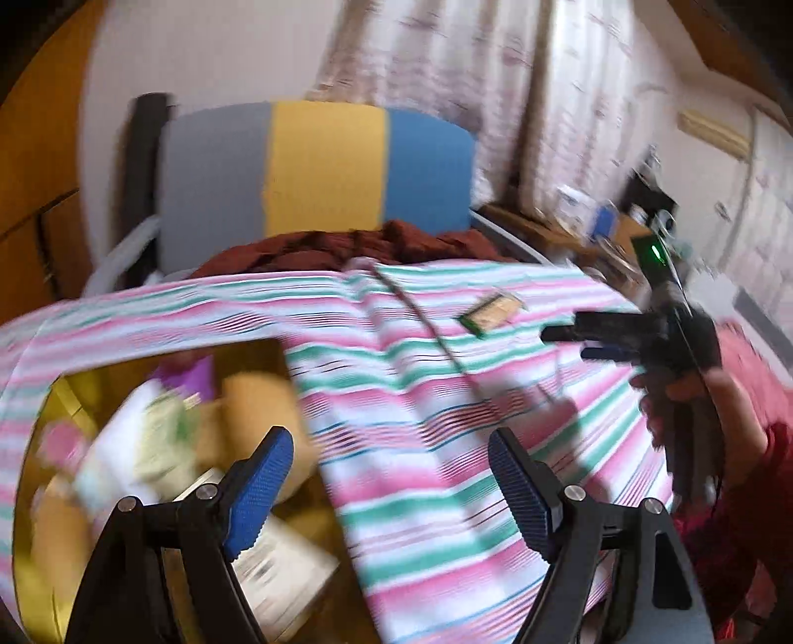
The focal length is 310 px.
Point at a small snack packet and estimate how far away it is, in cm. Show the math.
Position in the image: (490, 315)
Endpoints: (482, 299), (500, 326)
Apparent size = √((500 - 482)² + (326 - 299)²) = 32 px
True size ≈ 4.6 cm
Distance = focal length × true size / apparent size = 310 × 4.6 / 32 = 44.6 cm
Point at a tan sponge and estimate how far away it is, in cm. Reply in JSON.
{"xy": [257, 396], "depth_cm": 18.1}
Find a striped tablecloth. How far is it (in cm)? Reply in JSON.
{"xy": [436, 446], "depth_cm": 25.8}
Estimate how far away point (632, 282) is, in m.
1.656
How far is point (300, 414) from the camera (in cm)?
19.2
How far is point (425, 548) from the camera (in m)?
0.176
